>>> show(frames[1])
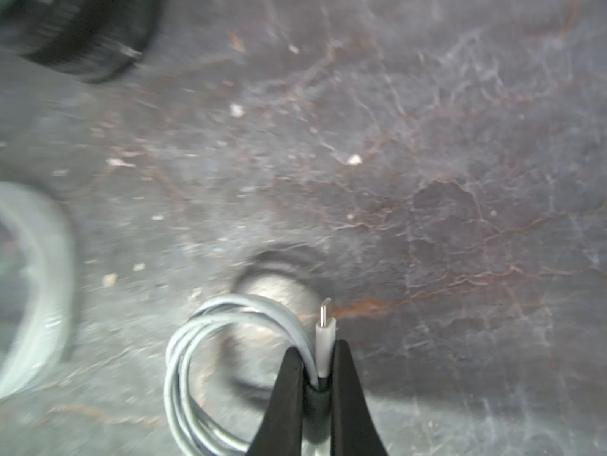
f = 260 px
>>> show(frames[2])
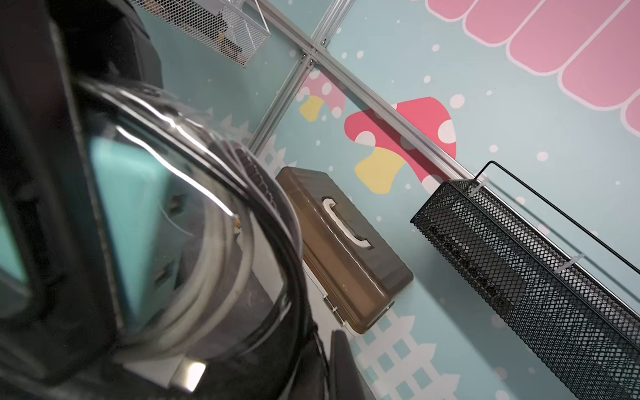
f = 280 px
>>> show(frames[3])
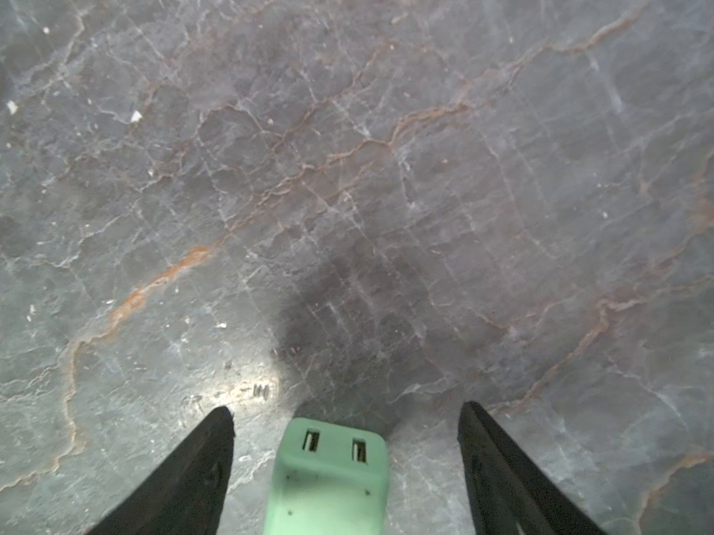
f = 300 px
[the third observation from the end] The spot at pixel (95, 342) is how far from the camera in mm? Close to 139 millimetres.
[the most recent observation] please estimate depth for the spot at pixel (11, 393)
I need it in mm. It's roughly 128 millimetres from the lens.
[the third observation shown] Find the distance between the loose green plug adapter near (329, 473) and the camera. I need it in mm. Close to 103 millimetres.
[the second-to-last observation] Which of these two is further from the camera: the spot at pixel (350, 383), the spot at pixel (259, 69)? I think the spot at pixel (259, 69).
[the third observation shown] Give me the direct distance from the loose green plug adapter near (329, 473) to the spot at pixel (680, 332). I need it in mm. Best guess: 139 millimetres.
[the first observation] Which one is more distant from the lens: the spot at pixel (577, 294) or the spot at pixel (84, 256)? My answer is the spot at pixel (84, 256).
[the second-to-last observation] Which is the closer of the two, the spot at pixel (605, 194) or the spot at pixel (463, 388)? Pretty sure it's the spot at pixel (605, 194).
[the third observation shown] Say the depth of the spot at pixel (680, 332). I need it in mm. The depth is 120 millimetres.
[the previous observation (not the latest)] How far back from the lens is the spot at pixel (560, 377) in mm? Somewhere near 330 millimetres.
